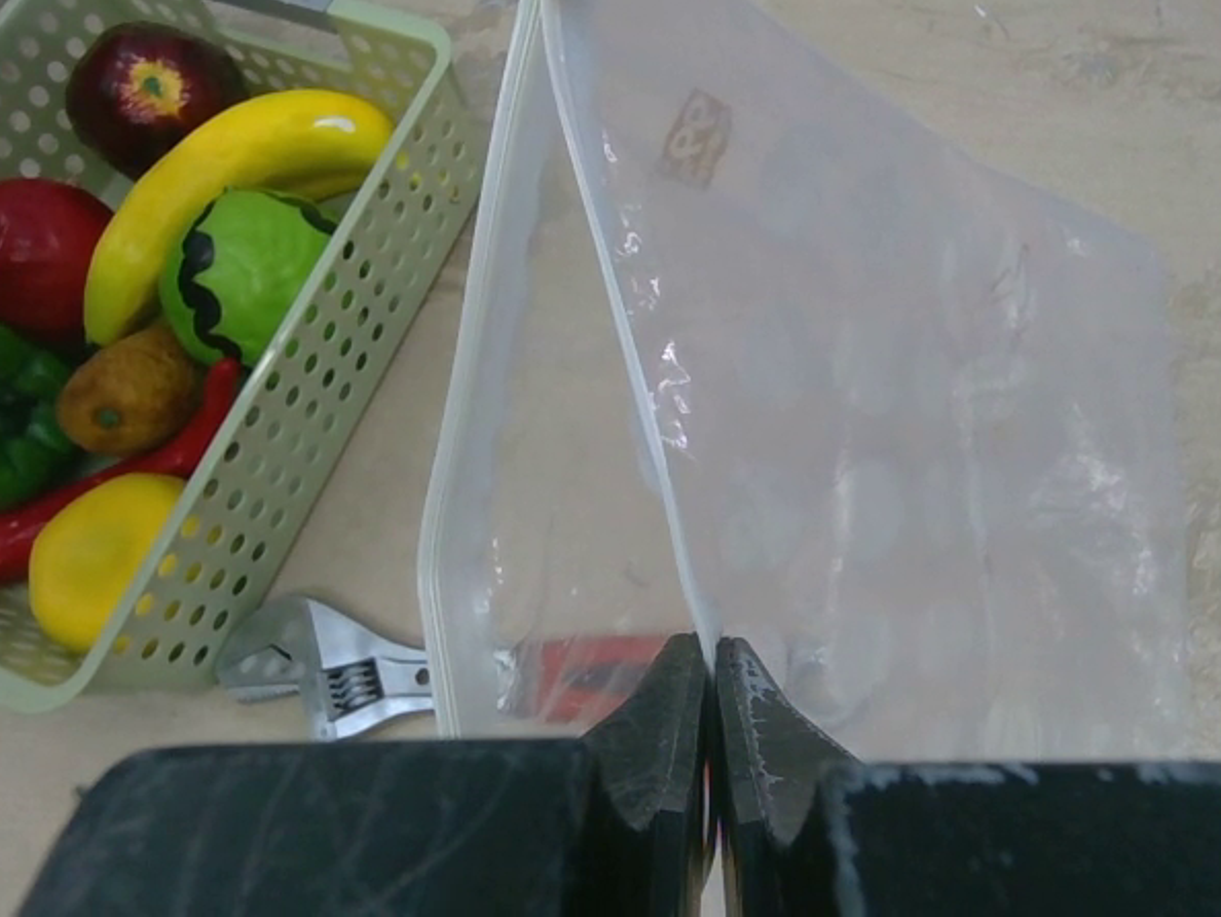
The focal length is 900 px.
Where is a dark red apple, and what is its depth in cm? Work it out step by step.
Position in the image: (155, 79)
Edge pixels: (78, 136), (206, 42)
Size in the image = √((206 - 78)² + (136 - 42)²) = 159 px
Actual size ≈ 7.1 cm
Distance = focal length × actual size / size in the image = 900 × 7.1 / 159 = 40.2 cm
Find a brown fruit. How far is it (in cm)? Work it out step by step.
Position in the image: (130, 393)
Edge pixels: (97, 354), (163, 441)
Size in the image = √((163 - 97)² + (441 - 354)²) = 109 px
Actual size ≈ 4.2 cm
Distance = focal length × actual size / size in the image = 900 × 4.2 / 109 = 34.7 cm
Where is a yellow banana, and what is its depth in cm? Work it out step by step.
Position in the image: (301, 136)
Edge pixels: (87, 280), (363, 100)
Size in the image = √((363 - 87)² + (280 - 100)²) = 330 px
Actual size ≈ 13.7 cm
Distance = focal length × actual size / size in the image = 900 × 13.7 / 330 = 37.4 cm
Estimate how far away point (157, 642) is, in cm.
31.6
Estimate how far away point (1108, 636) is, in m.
0.346
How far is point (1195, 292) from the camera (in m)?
0.393
